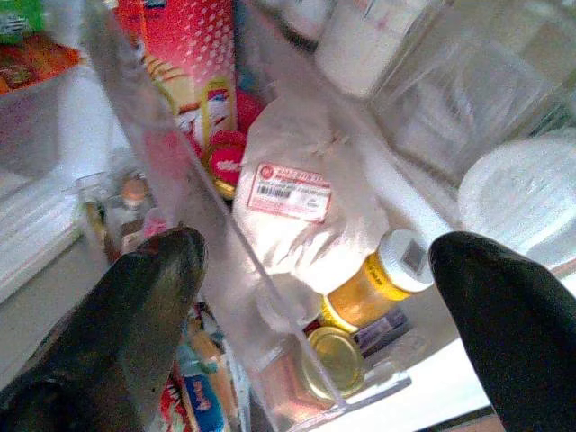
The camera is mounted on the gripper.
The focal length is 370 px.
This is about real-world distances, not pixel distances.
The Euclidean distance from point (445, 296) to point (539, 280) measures 28 millimeters.
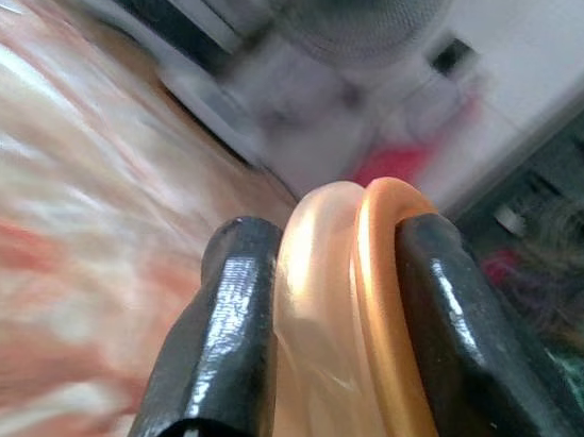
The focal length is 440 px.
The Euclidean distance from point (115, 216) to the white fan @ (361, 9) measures 641 millimeters.
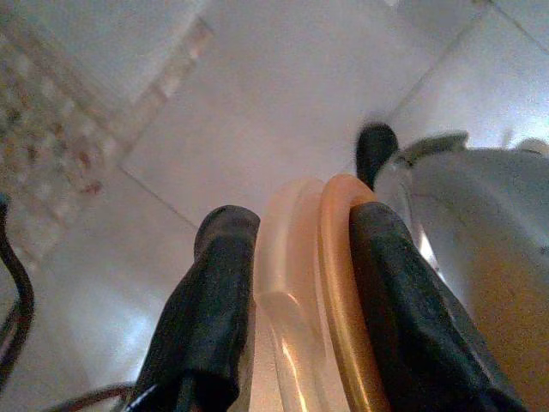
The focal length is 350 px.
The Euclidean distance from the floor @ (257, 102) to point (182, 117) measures 134 millimeters.
